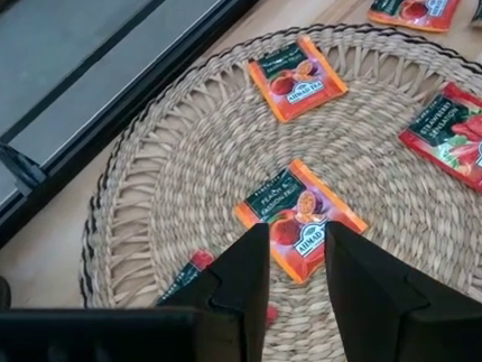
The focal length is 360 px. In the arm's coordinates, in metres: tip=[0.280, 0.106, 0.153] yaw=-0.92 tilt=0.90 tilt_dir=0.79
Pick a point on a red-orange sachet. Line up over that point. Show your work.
Red-orange sachet: at (296, 214)
Going straight down, the gripper lands at: (323, 323)
Error right in the picture ≈ -0.013 m
Error up in the picture ≈ 0.073 m
Picture right, in the arm's axes = (cos(yaw), sin(yaw)) = (cos(-0.92), sin(-0.92)) = (0.606, -0.796)
Picture up, in the arm's axes = (-sin(yaw), cos(yaw)) = (0.796, 0.606)
Move = error right × picture right + error up × picture up = -0.013 × (0.606, -0.796) + 0.073 × (0.796, 0.606) = (0.050, 0.055) m
Target = tip + move = (0.280, 0.106) + (0.050, 0.055) = (0.330, 0.161) m
Length of the move = √(0.050² + 0.055²) = 0.074 m
Lined up before the move (within 0.02 m)? 0.074 ≥ 0.02, so no
